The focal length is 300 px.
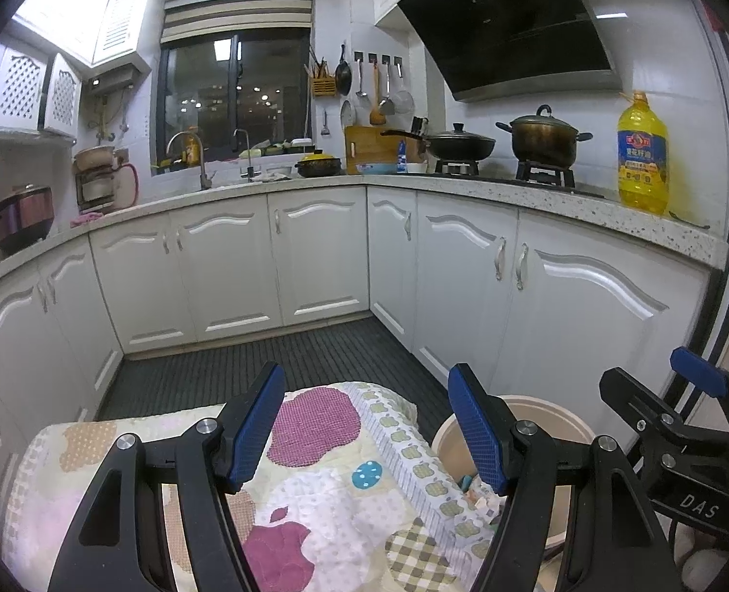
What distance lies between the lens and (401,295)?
1202 mm

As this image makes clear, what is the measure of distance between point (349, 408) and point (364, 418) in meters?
0.025

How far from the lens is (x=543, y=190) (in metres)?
0.470

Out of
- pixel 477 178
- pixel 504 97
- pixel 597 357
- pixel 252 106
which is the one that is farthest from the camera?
pixel 252 106

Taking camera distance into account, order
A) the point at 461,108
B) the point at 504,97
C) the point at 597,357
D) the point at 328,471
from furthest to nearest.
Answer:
1. the point at 461,108
2. the point at 504,97
3. the point at 597,357
4. the point at 328,471

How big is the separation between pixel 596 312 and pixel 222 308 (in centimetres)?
139.8

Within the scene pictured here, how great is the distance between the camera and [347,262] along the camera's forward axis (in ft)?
4.740

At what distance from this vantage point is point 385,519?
0.203 meters

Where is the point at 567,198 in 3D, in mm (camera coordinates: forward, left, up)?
(422, -360, 174)

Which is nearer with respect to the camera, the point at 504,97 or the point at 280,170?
the point at 504,97

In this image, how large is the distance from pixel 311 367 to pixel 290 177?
1013 mm

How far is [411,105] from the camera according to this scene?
1.466 metres

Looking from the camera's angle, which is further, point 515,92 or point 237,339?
point 237,339

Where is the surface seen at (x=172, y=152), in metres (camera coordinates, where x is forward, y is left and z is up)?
(1.385, 1.162, 0.873)

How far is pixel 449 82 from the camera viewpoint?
3.811 feet

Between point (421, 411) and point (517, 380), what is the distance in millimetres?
398

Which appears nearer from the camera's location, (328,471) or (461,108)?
(328,471)

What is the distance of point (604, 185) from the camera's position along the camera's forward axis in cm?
74.6

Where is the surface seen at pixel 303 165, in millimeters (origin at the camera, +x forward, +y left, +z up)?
(1518, 338, 719)

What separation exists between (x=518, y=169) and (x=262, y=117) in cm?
156.7

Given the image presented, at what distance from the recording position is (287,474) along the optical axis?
0.822 ft

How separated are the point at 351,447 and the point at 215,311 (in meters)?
1.222

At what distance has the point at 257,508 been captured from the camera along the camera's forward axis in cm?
21.0
